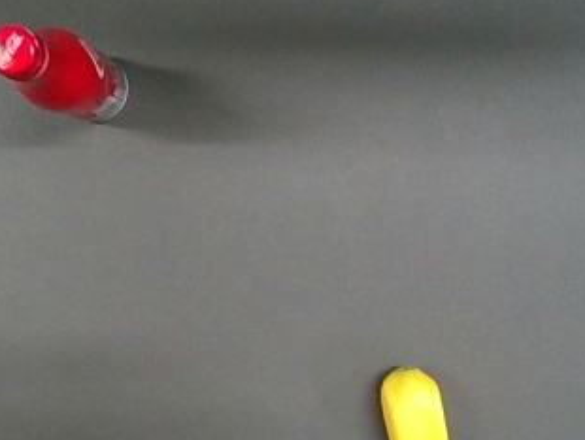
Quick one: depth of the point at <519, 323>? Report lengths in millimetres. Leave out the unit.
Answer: 629
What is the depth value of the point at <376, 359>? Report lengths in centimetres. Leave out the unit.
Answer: 62.3
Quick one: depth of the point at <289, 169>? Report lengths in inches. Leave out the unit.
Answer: 23.9
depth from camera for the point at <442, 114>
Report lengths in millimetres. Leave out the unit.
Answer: 610
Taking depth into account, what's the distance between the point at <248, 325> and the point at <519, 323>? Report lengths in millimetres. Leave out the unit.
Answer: 223
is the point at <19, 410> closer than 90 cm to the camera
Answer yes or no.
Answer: Yes
